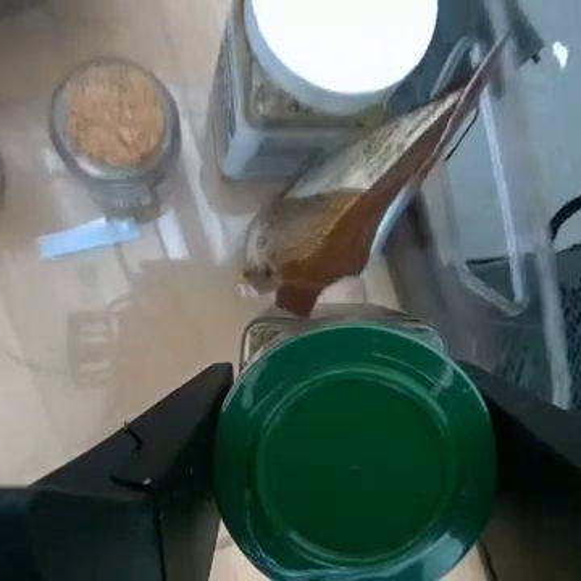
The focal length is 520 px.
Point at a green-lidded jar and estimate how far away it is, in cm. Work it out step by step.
Position in the image: (357, 446)
Edges: (217, 443), (493, 443)
Size in pixels = 493 - 217 = 276 px
Real size ≈ 4.0 cm
Depth = focal length * real size / size in pixels = 520 * 4.0 / 276 = 7.5 cm
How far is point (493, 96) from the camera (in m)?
0.133
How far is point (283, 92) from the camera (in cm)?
12.7
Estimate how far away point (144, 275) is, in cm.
21.5
